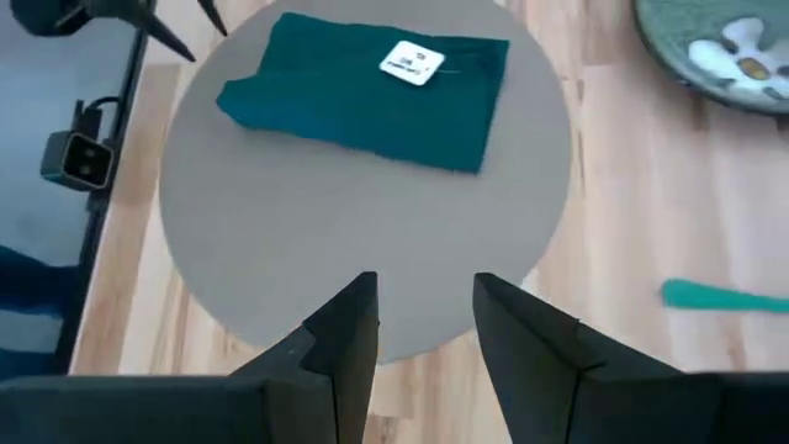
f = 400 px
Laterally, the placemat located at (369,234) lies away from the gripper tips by twenty-nine millimetres left.
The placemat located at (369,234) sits three hundred thirty-six millimetres from the camera.
